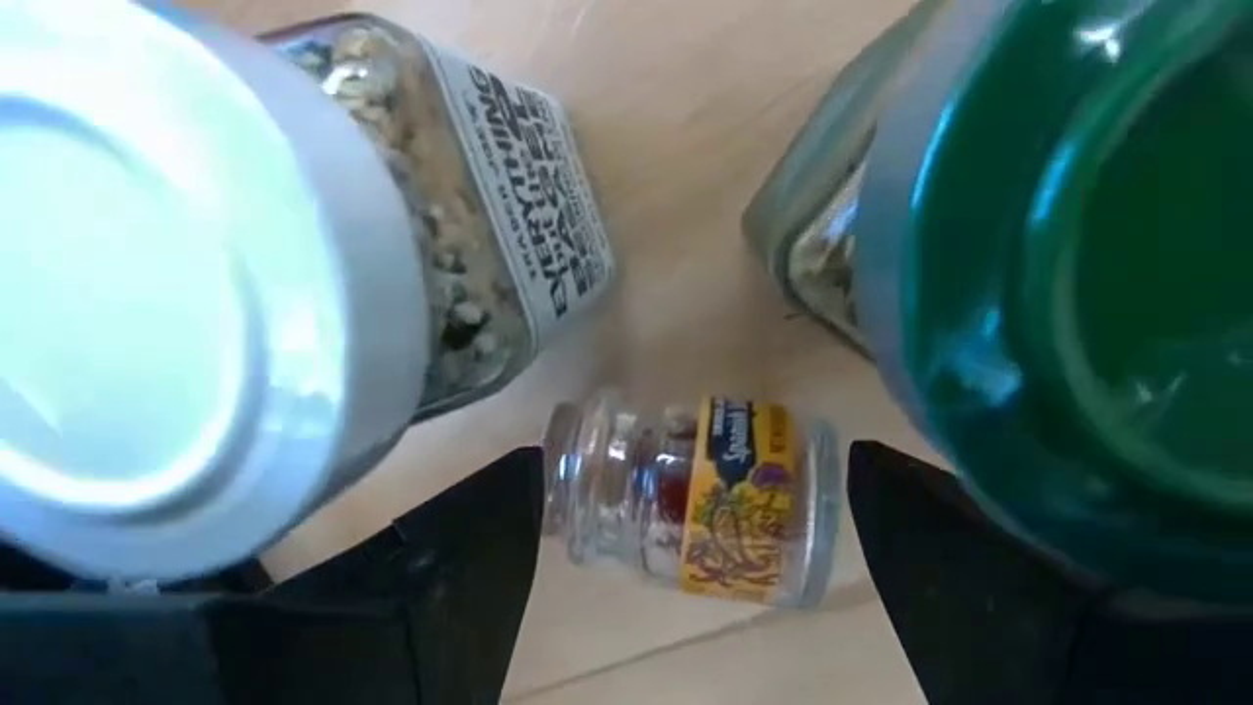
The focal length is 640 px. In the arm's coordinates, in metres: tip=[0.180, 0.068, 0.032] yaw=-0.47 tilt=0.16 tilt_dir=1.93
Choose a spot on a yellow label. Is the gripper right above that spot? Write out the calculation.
Yellow label: pixel (697, 504)
Going straight down, the gripper lands at: (689, 467)
Error right in the picture ≈ 0.001 m
Error up in the picture ≈ -0.005 m
Picture right, in the arm's axes = (cos(yaw), sin(yaw)) = (cos(-0.47), sin(-0.47)) = (0.892, -0.453)
Picture up, in the arm's axes = (-sin(yaw), cos(yaw)) = (0.453, 0.892)
Move = error right * picture right + error up * picture up = 0.001 * (0.892, -0.453) + (-0.005) * (0.453, 0.892) = (-0.001, -0.005) m
Goal = tip + move = (0.180, 0.068) + (-0.001, -0.005) = (0.179, 0.063) m
Length of the move = sqrt((-0.001)^2 + (-0.005)^2) = 0.005 m
Lined up (within 0.02 m)? 0.005 < 0.02, so yes
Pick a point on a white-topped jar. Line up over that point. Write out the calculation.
White-topped jar: pixel (196, 294)
Going straight down, the gripper lands at: (689, 467)
Error right in the picture ≈ -0.031 m
Error up in the picture ≈ 0.039 m
Picture right, in the arm's axes = (cos(yaw), sin(yaw)) = (cos(-0.47), sin(-0.47)) = (0.892, -0.453)
Picture up, in the arm's axes = (-sin(yaw), cos(yaw)) = (0.453, 0.892)
Move = error right * picture right + error up * picture up = -0.031 * (0.892, -0.453) + 0.039 * (0.453, 0.892) = (-0.010, 0.049) m
Goal = tip + move = (0.180, 0.068) + (-0.010, 0.049) = (0.170, 0.117) m
Length of the move = sqrt((-0.010)^2 + 0.049^2) = 0.050 m
Lined up to begin with (within 0.02 m)? 0.050 >= 0.02, so no
